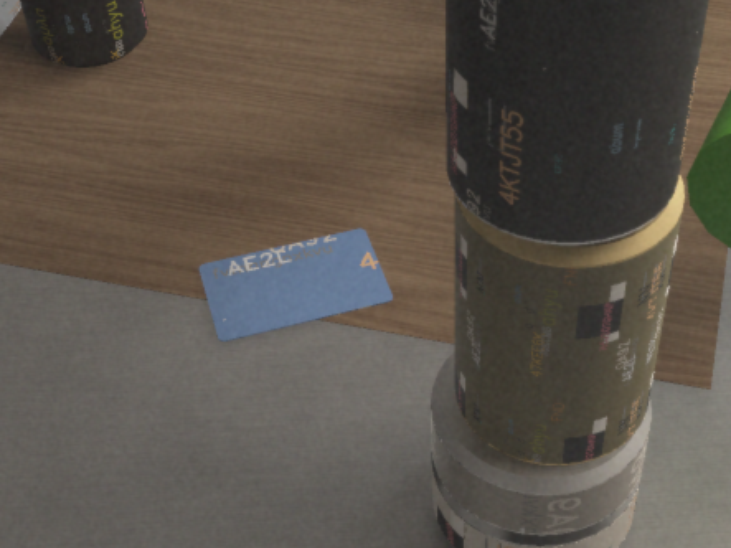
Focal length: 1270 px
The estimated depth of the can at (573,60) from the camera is 33 cm.
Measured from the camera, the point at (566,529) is 47 cm away.
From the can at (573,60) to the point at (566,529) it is 21 cm.
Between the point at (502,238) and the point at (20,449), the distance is 28 cm.
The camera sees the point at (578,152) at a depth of 35 cm.
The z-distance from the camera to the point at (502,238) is 39 cm.
